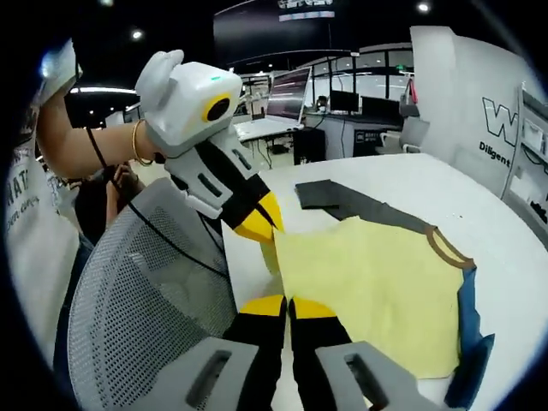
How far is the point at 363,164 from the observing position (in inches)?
24.58

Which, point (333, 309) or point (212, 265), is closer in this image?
point (333, 309)

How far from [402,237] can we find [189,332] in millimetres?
379

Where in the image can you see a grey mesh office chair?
(145,291)

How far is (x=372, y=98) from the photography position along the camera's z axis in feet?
8.98

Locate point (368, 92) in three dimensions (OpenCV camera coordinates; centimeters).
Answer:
(187.0, -271.1, 303.5)

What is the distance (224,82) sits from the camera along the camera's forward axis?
0.317 feet

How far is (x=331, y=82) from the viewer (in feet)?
12.65

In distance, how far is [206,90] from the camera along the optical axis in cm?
8.8

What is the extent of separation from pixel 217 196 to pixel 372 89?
4343 mm

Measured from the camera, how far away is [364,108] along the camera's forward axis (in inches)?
117.71

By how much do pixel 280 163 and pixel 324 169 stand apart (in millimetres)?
2430

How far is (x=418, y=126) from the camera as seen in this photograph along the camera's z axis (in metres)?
1.54

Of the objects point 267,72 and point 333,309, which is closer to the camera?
point 333,309

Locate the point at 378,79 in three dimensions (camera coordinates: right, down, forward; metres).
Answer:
(1.976, -2.866, 2.635)

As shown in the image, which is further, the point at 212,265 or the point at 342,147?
the point at 342,147

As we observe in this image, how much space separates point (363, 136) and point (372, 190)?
191.9 cm

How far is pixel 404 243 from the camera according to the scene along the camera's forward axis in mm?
286
